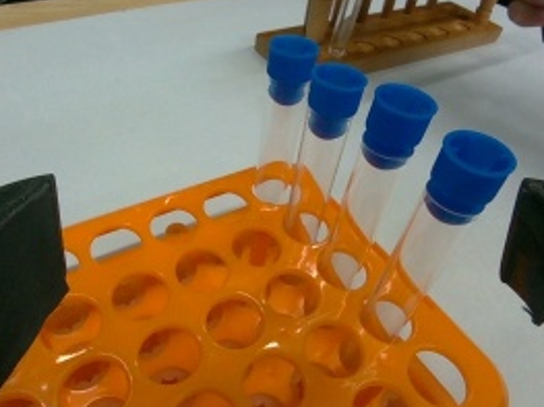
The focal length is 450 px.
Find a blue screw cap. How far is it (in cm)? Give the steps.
Pixel: (476, 162)
Endpoints: (435, 215), (491, 136)
Apparent size = √((491 - 435)² + (215 - 136)²) = 97 px
Actual size ≈ 2.3 cm
Depth = focal length · actual size / apparent size = 450 · 2.3 / 97 = 10.7 cm
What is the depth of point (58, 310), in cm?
14.0
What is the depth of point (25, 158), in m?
0.26
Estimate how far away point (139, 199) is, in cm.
24.3
